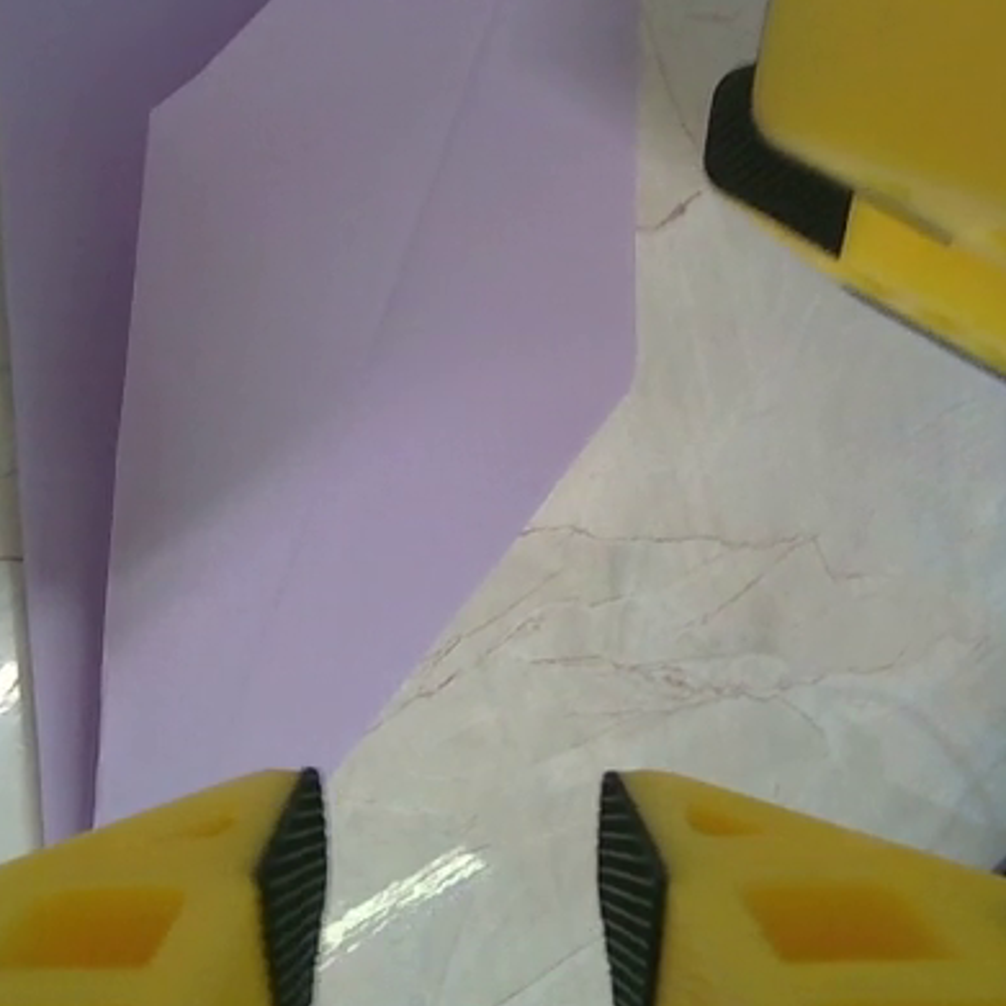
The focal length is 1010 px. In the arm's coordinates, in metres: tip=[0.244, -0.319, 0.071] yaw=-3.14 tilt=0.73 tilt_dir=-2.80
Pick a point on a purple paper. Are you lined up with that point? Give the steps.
Purple paper: at (382, 335)
Spot straight below the gripper: (195, 638)
Offset right in the picture ≈ 0.030 m
Offset up in the picture ≈ 0.037 m
Picture right, in the arm's axes = (cos(yaw), sin(yaw)) = (cos(-3.14), sin(-3.14)) = (-1.000, -0.002)
Picture up, in the arm's axes = (-sin(yaw), cos(yaw)) = (0.002, -1.000)
Move = offset right * picture right + offset up * picture up = 0.030 * (-1.000, -0.002) + 0.037 * (0.002, -1.000) = (-0.030, -0.037) m
Goal = tip + move = (0.244, -0.319) + (-0.030, -0.037) = (0.214, -0.356) m
Length of the move = sqrt((-0.030)^2 + (-0.037)^2) = 0.048 m
Lined up (within 0.02 m)? 0.048 >= 0.02, so no
